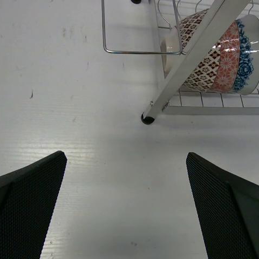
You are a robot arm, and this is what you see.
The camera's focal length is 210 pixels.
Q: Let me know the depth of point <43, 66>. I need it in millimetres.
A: Depth: 361 millimetres.
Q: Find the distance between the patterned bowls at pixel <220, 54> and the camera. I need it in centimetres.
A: 26.0 centimetres, roughly.
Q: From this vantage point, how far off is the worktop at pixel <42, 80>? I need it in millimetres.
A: 354 millimetres, roughly.
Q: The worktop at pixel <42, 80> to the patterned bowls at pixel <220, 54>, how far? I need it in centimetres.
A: Around 27.5 centimetres, point to point.
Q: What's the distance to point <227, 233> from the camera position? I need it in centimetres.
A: That's 8.3 centimetres.
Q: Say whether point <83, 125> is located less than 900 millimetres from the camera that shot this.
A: Yes.
